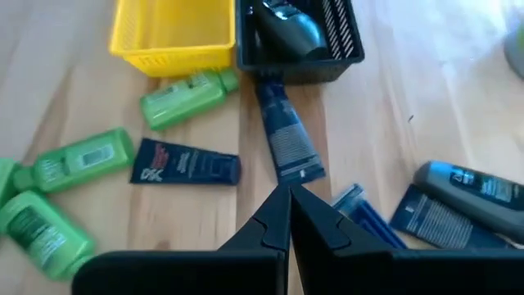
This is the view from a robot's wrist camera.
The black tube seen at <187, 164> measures 3.5 cm across.
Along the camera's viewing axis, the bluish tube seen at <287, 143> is 24.4 cm out.
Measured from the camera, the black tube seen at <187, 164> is 23.4 cm away.
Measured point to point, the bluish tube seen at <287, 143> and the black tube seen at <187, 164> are 9.2 cm apart.
